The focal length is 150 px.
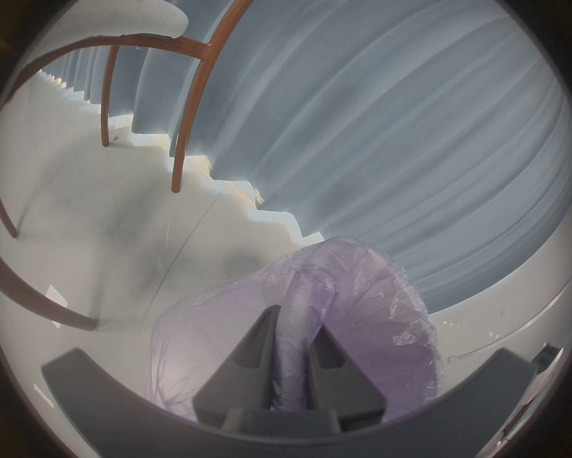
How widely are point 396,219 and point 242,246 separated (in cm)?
57.5

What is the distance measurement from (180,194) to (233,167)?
0.19m

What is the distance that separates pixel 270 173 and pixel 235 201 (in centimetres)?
17.0

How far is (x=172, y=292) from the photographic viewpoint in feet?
0.97

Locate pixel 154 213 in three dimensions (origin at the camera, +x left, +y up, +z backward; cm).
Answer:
(36.3, 4.4, -34.7)

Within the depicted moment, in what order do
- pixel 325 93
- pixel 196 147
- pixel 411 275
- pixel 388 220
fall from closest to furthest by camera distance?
pixel 325 93 < pixel 196 147 < pixel 388 220 < pixel 411 275

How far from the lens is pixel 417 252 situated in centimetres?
66.3

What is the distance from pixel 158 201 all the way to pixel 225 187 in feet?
0.84

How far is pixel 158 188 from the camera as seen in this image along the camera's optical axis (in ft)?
1.25

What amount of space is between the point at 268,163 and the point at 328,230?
40.5 centimetres

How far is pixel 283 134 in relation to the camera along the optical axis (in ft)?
1.47

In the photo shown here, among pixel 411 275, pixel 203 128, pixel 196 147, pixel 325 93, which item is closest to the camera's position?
pixel 325 93

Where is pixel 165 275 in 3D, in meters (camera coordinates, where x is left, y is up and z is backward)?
(0.288, -0.109, -0.304)

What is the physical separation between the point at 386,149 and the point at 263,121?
1.231ft

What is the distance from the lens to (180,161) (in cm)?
34.6

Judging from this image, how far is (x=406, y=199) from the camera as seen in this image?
47.8cm

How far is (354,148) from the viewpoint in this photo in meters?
0.42

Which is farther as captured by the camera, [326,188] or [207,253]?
[326,188]

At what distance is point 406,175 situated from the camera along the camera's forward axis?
45.4cm

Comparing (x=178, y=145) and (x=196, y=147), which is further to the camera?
(x=196, y=147)

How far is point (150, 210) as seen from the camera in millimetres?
341

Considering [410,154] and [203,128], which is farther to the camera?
[203,128]

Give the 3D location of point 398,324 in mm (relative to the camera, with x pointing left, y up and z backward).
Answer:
(-139, -117, -146)
